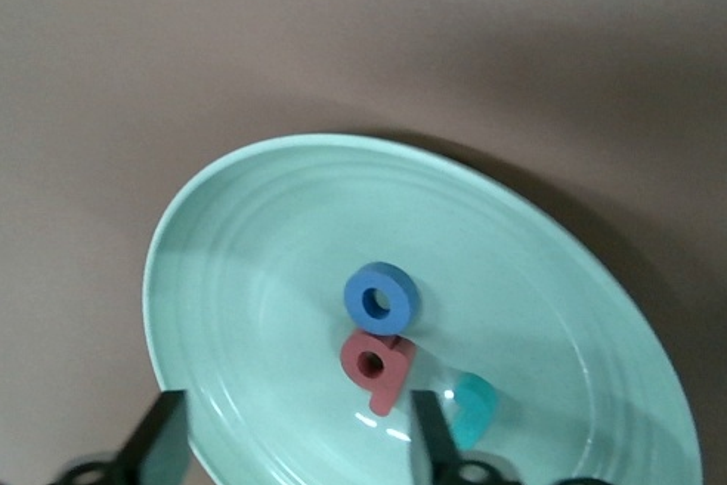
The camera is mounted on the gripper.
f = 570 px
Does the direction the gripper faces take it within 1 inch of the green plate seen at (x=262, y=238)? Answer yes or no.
No.

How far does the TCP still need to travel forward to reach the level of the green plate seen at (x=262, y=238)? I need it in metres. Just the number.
0.048

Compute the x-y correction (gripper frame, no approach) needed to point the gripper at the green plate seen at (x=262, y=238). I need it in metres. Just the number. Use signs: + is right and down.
[-0.016, -0.044]

